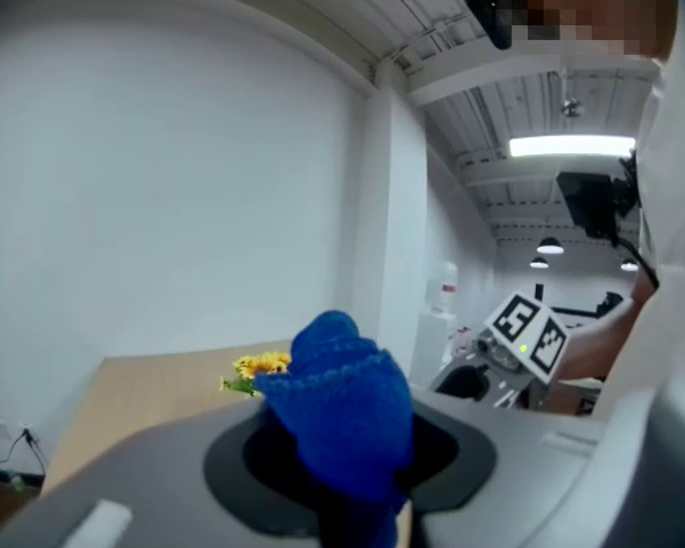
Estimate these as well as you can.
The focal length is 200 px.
**Question:** Depth to the point at (337, 444), please. Report lengths in centimeters.
**Answer:** Roughly 6 cm

**Question:** Depth to the point at (409, 243), please. Report lengths in centimeters.
**Answer:** Roughly 125 cm

**Question:** Depth to the point at (267, 155), please. Report lengths in centimeters.
**Answer:** Roughly 84 cm

**Question:** Depth to the point at (451, 228), please. Report lengths in centimeters.
**Answer:** Roughly 231 cm

